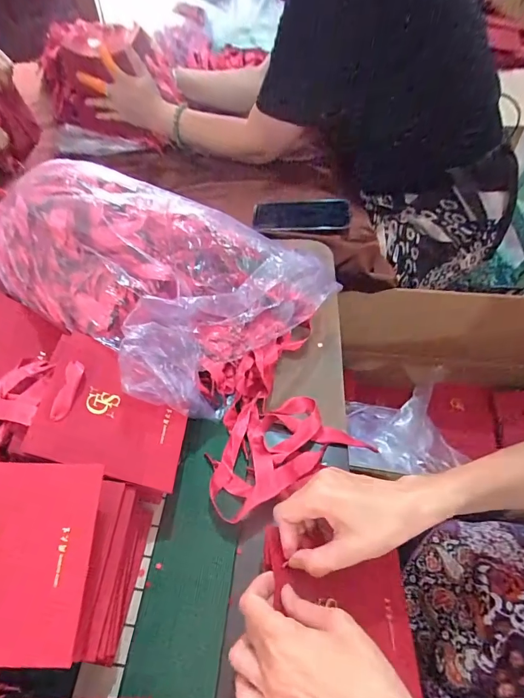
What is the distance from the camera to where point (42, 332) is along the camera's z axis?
1.538 ft

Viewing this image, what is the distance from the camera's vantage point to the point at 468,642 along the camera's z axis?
38.0 cm

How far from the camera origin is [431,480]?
326 millimetres

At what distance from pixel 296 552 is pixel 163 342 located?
0.240m

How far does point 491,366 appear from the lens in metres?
0.839

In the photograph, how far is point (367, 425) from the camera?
67.1 cm

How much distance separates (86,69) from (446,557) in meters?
1.072

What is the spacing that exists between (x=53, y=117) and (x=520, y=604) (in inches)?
48.46

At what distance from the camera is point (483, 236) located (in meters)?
0.835

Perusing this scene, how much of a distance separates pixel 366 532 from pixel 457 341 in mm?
630

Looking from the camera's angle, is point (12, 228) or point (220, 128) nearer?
point (12, 228)

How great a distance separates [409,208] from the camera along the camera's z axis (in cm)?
83.8

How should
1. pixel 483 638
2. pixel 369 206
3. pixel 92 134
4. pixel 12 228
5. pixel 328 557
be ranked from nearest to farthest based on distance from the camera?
1. pixel 328 557
2. pixel 483 638
3. pixel 12 228
4. pixel 369 206
5. pixel 92 134

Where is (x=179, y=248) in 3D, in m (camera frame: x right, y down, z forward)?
(-0.092, -0.104, 0.441)

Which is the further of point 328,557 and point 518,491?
point 518,491

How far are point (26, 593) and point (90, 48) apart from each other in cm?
100.2

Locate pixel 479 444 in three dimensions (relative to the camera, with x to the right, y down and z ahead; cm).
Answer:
(44.7, 20.8, 82.2)

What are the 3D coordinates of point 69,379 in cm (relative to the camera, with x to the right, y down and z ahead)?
(-18.6, 3.2, 36.0)

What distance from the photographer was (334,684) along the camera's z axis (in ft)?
0.704

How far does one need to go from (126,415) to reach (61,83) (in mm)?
869

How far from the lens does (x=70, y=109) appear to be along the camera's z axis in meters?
0.938

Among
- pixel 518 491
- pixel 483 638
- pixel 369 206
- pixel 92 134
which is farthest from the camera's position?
pixel 92 134

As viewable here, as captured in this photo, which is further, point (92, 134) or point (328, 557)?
point (92, 134)
